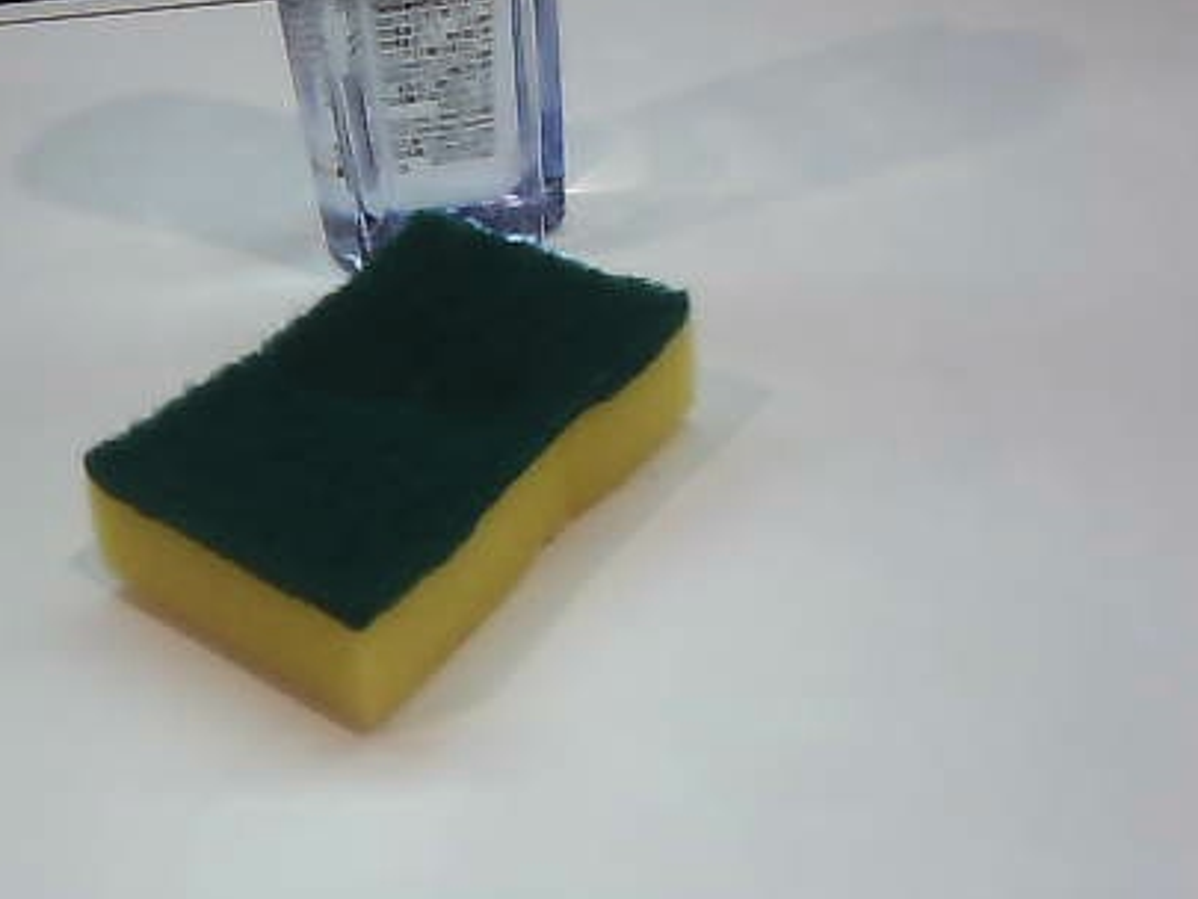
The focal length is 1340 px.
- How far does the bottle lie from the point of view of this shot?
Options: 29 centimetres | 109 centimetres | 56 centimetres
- 29 centimetres
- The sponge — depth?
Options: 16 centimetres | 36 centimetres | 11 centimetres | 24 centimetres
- 24 centimetres
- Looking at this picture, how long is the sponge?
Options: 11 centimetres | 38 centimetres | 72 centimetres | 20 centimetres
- 11 centimetres
